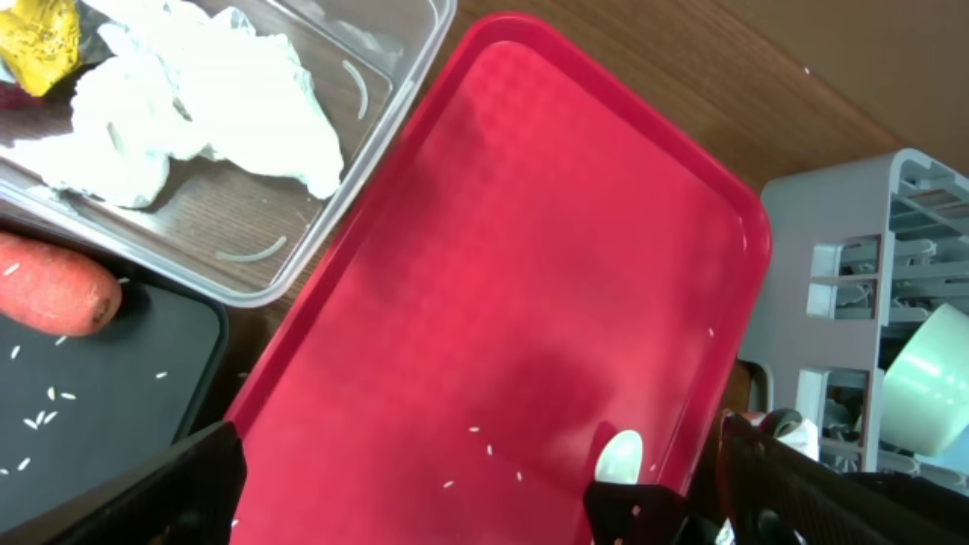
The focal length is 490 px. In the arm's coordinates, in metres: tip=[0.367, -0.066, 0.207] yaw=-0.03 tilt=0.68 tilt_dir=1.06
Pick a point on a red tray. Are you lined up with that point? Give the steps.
Red tray: at (523, 309)
Where the gripper would land, going straight down: (359, 372)
Offset right in the picture ~ 0.109 m
Offset up in the picture ~ 0.041 m
Picture right, in the arm's axes = (cos(yaw), sin(yaw)) = (cos(-0.03), sin(-0.03)) = (1.000, -0.030)
Picture up, in the arm's axes = (-sin(yaw), cos(yaw)) = (0.030, 1.000)
Move = offset right * picture right + offset up * picture up = 0.109 * (1.000, -0.030) + 0.041 * (0.030, 1.000) = (0.110, 0.038) m
Goal = tip + move = (0.367, -0.066) + (0.110, 0.038) = (0.477, -0.028) m
Length of the move = sqrt(0.110**2 + 0.038**2) = 0.116 m
Lined up (within 0.02 m)? 0.116 >= 0.02, so no
